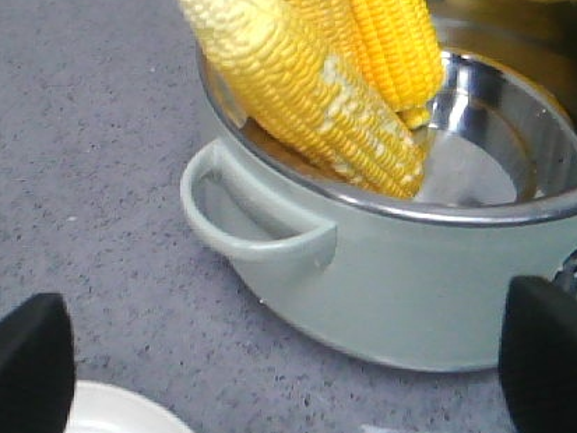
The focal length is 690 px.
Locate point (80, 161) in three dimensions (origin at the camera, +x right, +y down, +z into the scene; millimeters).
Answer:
(-141, -37, 466)

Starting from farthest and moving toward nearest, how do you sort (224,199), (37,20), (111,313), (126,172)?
(37,20) → (126,172) → (111,313) → (224,199)

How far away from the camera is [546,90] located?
0.40 meters

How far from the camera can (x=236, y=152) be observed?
29.2 cm

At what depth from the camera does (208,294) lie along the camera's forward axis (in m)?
0.40

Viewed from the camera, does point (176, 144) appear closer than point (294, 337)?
No

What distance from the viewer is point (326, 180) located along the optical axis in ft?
0.90

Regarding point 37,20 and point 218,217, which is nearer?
point 218,217

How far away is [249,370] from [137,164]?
0.557 ft

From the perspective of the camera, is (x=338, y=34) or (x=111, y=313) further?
(x=111, y=313)

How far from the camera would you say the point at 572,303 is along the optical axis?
0.355 ft

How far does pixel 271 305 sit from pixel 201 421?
6.6cm

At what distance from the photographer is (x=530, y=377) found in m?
0.11

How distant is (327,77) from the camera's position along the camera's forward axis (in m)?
0.28

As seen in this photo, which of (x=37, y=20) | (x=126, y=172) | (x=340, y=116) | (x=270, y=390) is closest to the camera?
(x=340, y=116)

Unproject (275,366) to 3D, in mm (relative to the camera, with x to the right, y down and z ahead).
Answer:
(-7, 78, 369)

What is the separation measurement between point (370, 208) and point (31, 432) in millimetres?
176

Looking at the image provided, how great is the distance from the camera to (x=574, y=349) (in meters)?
0.10

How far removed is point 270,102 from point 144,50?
30.3 centimetres

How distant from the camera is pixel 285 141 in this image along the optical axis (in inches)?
11.66

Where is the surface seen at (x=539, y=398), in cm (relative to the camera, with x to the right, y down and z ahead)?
(3.9, 2.8, 11.0)

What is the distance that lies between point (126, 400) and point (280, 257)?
0.385 feet

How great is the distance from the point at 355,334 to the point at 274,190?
0.08 meters
